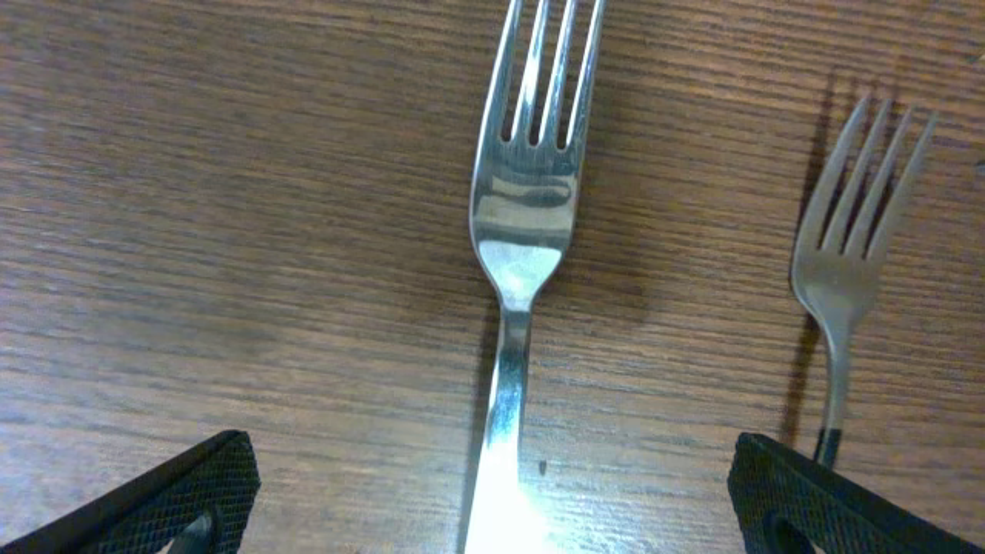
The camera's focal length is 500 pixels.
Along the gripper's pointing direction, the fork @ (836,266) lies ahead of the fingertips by 5 cm.
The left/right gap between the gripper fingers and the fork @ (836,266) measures 9 cm right.
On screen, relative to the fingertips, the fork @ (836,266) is higher.
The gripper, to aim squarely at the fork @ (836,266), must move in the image up.
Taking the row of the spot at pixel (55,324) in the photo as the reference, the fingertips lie below it.
